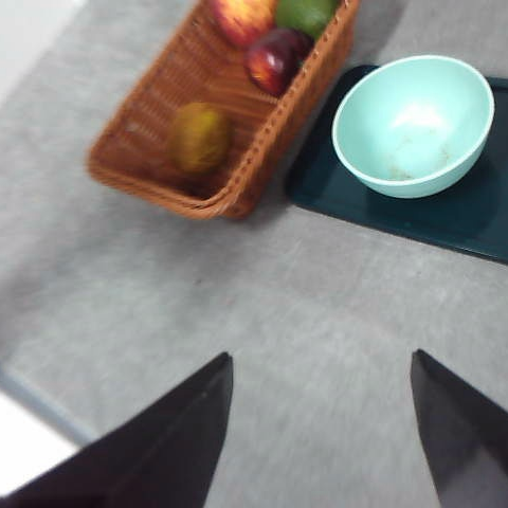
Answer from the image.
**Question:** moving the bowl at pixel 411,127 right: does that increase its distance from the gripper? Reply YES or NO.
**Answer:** YES.

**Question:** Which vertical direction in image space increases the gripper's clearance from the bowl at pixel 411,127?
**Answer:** Down.

